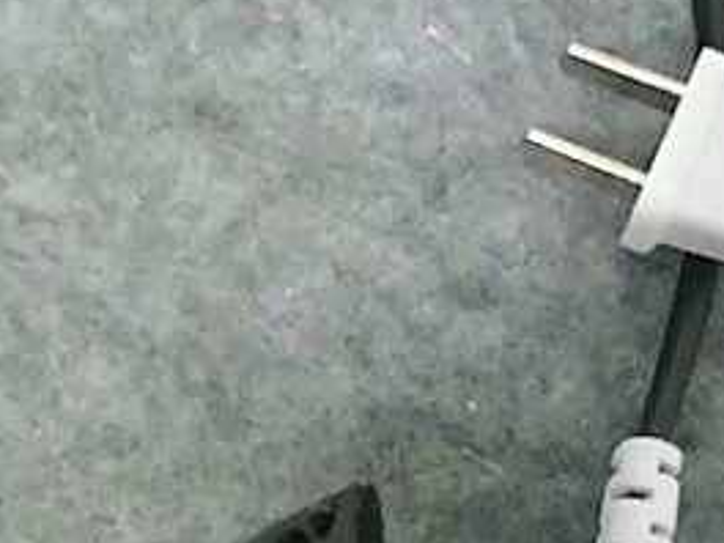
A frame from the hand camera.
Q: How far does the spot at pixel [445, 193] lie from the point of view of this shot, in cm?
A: 15.9
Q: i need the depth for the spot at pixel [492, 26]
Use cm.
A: 16.7
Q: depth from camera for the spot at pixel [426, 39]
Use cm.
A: 16.5
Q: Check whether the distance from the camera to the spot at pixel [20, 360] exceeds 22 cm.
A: No
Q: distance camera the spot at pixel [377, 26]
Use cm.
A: 16.5
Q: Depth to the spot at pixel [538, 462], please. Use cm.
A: 15.0
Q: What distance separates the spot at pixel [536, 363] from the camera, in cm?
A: 15.3
